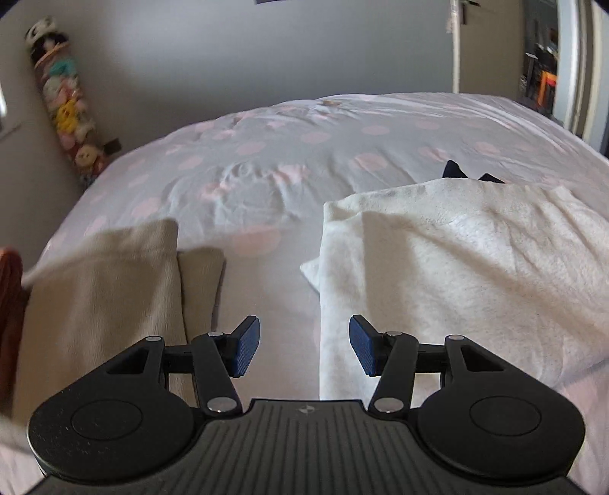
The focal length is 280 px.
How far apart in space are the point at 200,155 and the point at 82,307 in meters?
0.52

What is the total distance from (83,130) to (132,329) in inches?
70.23

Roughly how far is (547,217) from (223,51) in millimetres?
1695

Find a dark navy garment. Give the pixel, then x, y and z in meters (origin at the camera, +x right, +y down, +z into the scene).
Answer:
(454, 170), at (0.230, -0.129, 0.382)

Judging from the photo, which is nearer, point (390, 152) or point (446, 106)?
point (390, 152)

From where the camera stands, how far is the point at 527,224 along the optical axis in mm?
309

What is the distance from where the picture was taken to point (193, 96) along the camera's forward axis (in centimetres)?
142.7

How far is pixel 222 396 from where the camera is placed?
0.06 m

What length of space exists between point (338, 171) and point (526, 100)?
3.99 metres

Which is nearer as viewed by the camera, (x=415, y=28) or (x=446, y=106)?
(x=446, y=106)

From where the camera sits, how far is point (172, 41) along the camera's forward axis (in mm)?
1158

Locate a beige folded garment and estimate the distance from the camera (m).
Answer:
[113,289], 0.256 m

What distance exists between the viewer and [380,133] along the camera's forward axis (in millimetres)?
618

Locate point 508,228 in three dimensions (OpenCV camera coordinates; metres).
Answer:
(0.260, -0.033, 0.294)

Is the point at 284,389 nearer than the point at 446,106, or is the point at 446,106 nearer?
the point at 284,389

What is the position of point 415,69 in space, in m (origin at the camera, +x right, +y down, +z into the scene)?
(0.699, -1.173, 1.427)

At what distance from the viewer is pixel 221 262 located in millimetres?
344

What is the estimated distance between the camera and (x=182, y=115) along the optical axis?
1495 mm

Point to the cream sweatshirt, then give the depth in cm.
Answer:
(457,266), 27.7 cm

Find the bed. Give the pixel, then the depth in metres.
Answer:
[305,152], 0.576 metres

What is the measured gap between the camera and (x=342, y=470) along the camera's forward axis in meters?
0.04
